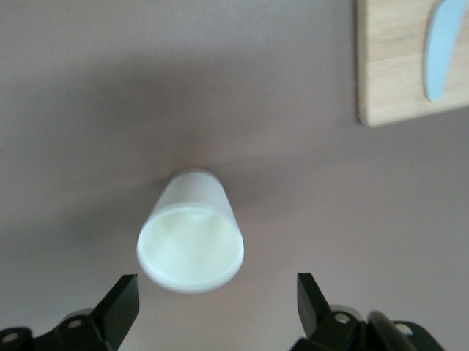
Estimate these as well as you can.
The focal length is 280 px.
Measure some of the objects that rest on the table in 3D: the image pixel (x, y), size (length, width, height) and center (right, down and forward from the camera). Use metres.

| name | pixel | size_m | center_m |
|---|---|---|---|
| white cup | [191, 240] | [0.078, 0.077, 0.076] | [-0.036, 0.042, 0.246] |

